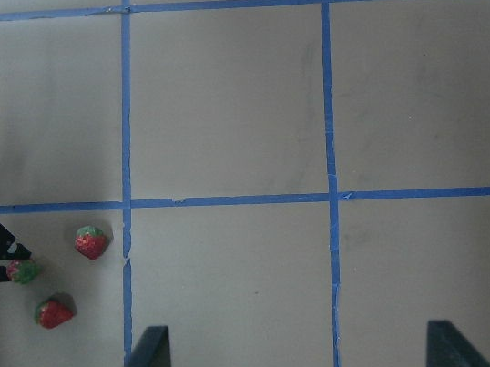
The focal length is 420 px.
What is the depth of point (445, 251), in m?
0.48
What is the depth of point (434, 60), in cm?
49.3
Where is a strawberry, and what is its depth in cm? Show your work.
Location: (91, 242)
Opposite edges: (77, 232), (104, 250)
Apparent size = sqrt((104 - 77)^2 + (250 - 232)^2) = 32 px
Actual size: about 3.5 cm
Distance from the camera = focal length * actual size / apparent size = 420 * 3.5 / 32 = 45.9 cm
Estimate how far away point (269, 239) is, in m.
0.49
